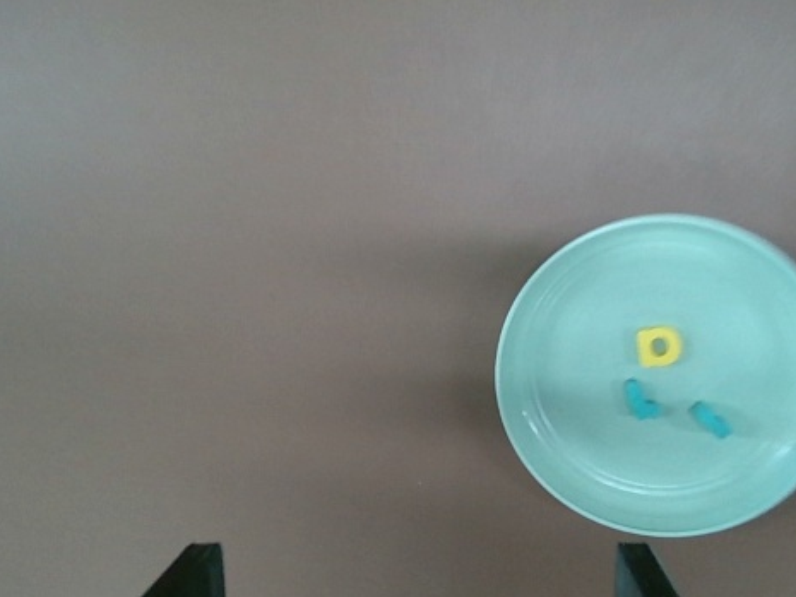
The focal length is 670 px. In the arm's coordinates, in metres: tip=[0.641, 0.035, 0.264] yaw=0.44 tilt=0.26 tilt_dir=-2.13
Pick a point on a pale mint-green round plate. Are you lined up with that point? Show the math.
Pale mint-green round plate: at (760, 358)
Spot straight below the gripper: (538, 314)
Error right in the picture ≈ 0.132 m
Error up in the picture ≈ -0.026 m
Picture right, in the arm's axes = (cos(yaw), sin(yaw)) = (cos(0.44), sin(0.44)) = (0.905, 0.426)
Picture up, in the arm's axes = (-sin(yaw), cos(yaw)) = (-0.426, 0.905)
Move = error right · picture right + error up · picture up = 0.132 · (0.905, 0.426) + (-0.026) · (-0.426, 0.905) = (0.131, 0.033) m
Goal = tip + move = (0.641, 0.035) + (0.131, 0.033) = (0.772, 0.068) m
Length of the move = √(0.131² + 0.033²) = 0.135 m
Lined up (within 0.02 m)? 0.135 ≥ 0.02, so no
